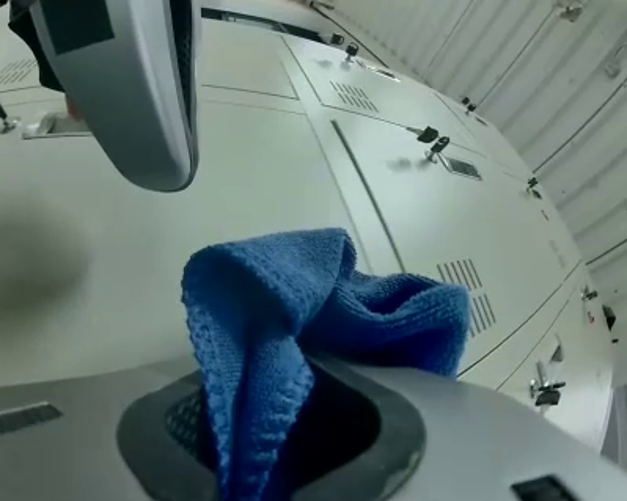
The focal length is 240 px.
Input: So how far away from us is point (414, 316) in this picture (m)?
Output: 0.089 m
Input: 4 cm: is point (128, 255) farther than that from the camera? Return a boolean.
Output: True
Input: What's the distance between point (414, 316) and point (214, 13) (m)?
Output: 4.120 m
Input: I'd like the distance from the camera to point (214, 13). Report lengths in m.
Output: 2.157 m
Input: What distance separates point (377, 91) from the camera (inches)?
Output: 14.0 in
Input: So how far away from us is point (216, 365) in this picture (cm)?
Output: 7.0 cm
